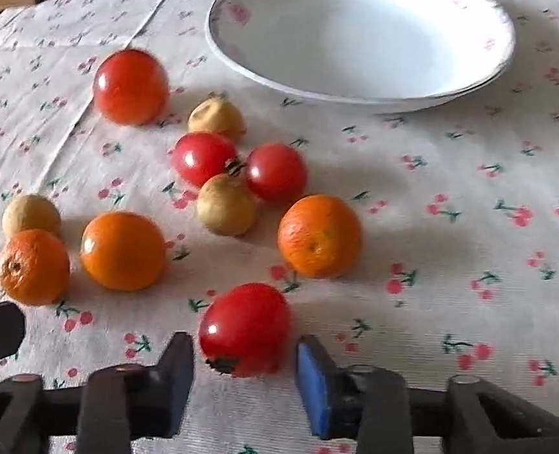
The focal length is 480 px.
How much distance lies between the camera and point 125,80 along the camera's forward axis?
0.23m

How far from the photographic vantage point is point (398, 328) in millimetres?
177

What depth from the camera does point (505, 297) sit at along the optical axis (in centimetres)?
18.0

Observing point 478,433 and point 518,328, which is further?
point 518,328

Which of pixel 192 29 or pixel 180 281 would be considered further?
pixel 192 29

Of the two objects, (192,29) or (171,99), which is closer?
(171,99)

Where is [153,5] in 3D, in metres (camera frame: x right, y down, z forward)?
(-0.100, -0.182, 0.354)

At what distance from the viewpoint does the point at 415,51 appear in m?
0.28

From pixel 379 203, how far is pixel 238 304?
3.46 inches

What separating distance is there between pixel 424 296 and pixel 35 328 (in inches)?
6.46

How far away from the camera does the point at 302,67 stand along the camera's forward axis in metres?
0.27

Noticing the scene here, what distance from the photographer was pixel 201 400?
0.17 m

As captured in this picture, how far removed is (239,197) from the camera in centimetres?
19.7

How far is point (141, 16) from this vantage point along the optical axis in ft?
1.12

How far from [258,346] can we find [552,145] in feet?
0.63

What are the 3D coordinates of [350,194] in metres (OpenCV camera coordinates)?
(0.033, -0.015, 0.220)

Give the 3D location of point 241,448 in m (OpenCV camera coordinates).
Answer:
(-0.012, 0.077, 0.154)

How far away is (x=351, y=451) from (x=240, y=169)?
129 mm

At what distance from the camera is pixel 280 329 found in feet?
0.53

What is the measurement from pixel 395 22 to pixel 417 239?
17.4cm

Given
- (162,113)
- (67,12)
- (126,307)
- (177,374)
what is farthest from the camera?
(67,12)

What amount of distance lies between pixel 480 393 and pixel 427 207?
13.7cm

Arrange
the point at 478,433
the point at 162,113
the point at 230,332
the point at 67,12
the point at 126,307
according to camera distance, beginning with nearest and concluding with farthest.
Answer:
the point at 478,433
the point at 230,332
the point at 126,307
the point at 162,113
the point at 67,12
